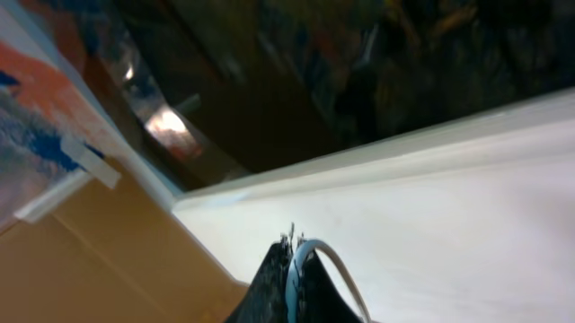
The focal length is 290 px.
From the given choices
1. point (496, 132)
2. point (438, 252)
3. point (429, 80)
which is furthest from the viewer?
point (429, 80)

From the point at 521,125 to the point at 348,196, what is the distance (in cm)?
20.7

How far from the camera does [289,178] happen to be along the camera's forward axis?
0.49 m

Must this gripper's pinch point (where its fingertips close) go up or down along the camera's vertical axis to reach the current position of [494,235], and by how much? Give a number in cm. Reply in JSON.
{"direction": "down", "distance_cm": 4.3}

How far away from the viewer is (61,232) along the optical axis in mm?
806

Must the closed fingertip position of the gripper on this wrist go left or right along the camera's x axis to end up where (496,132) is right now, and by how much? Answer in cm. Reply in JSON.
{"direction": "right", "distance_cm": 18.8}

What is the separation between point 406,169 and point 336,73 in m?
1.43

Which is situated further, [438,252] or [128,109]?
[128,109]

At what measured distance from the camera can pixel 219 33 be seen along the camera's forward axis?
4.135ft

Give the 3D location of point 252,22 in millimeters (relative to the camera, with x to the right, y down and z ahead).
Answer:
(-154, -648, 1368)

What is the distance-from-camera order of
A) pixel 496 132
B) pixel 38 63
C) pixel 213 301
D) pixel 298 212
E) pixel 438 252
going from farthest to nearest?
pixel 213 301 > pixel 38 63 > pixel 298 212 > pixel 438 252 > pixel 496 132

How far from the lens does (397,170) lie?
32.7 cm

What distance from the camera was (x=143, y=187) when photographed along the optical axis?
3.133ft

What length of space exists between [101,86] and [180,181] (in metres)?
0.40

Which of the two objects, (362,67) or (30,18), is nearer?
(30,18)

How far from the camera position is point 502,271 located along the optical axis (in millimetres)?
321

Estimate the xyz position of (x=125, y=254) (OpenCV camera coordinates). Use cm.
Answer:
(-48.8, 28.9, 88.6)

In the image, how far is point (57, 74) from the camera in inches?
34.57

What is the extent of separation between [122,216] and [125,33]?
0.65 m

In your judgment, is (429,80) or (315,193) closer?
(315,193)

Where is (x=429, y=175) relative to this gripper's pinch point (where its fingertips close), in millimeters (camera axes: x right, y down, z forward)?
(150, -19, 206)

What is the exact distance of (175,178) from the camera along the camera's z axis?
981 millimetres

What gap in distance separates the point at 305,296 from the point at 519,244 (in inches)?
12.84

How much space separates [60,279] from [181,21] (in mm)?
980

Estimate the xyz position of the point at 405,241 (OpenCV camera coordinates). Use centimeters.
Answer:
(16.0, 10.8, 38.5)

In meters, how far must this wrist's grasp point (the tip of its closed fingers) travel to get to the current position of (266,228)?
0.53

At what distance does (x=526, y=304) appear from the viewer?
0.33m
